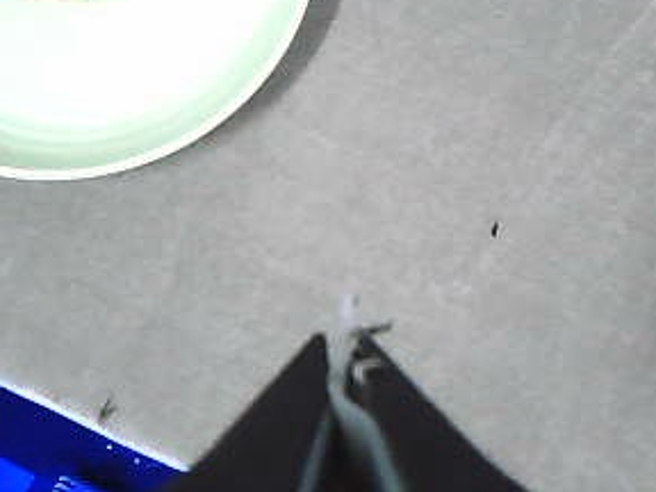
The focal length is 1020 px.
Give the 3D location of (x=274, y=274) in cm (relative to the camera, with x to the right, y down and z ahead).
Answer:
(-2.1, 1.1, 39.8)

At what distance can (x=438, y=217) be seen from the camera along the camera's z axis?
0.400m

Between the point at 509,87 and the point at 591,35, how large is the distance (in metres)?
0.041

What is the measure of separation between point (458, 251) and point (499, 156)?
0.137 ft

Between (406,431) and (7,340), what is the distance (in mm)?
320

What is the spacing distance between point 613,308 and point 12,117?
0.245 metres

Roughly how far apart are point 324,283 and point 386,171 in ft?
0.165

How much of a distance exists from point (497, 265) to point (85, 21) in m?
0.191

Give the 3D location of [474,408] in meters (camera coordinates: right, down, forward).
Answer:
(0.055, 0.061, 0.390)

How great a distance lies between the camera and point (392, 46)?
0.411 m

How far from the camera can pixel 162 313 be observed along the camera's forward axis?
0.397m

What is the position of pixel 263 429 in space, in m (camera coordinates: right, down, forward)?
(-0.006, 0.018, 0.103)

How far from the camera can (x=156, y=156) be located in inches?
14.98

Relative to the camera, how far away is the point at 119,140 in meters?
0.396

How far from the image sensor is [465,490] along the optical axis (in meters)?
0.092

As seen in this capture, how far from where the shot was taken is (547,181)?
0.402 meters

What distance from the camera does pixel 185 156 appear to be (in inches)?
15.96

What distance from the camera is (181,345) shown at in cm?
39.5
